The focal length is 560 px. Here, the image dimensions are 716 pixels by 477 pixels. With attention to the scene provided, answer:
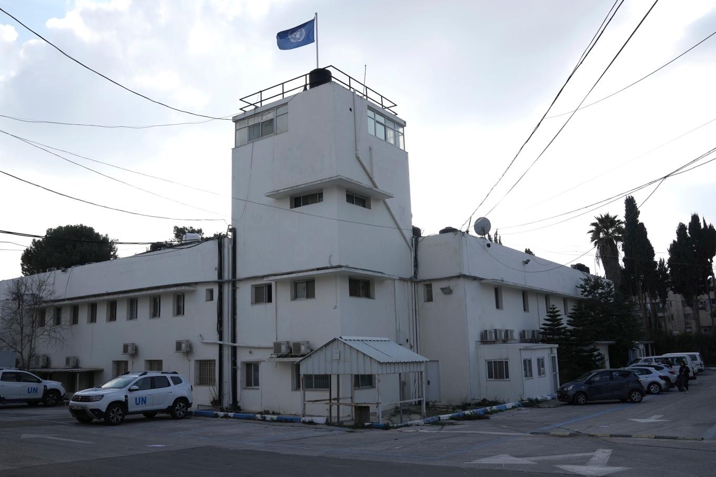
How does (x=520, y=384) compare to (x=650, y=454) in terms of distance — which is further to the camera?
(x=520, y=384)

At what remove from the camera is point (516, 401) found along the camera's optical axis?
81.2ft

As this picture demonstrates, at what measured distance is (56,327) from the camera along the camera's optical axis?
1324 inches

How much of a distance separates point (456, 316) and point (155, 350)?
1518cm

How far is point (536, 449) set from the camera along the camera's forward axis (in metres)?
12.8

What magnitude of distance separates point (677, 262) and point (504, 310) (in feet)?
155

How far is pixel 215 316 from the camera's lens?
1031 inches

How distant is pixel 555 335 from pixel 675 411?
39.8 ft

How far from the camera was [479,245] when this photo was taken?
28.4 metres

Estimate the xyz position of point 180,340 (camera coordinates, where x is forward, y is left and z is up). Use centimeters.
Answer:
(2697, 858, -495)

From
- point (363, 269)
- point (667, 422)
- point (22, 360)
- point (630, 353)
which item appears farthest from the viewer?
point (630, 353)

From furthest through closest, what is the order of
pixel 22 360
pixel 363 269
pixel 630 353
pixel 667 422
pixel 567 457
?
pixel 630 353, pixel 22 360, pixel 363 269, pixel 667 422, pixel 567 457

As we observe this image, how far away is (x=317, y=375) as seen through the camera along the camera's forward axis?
22.7m

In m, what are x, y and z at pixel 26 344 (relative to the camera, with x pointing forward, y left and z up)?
(34.00, 20.18, -6.43)

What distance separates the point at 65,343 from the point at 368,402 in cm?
2053

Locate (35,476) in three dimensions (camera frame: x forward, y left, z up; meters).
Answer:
(10.03, 5.80, -4.27)

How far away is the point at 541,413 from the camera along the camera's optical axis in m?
21.8

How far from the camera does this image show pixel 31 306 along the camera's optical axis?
110 ft

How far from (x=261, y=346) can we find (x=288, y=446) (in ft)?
33.1

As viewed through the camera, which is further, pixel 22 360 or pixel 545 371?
pixel 22 360

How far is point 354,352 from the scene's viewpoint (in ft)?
62.2

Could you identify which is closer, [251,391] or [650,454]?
[650,454]

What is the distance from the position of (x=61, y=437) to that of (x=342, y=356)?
8.70m
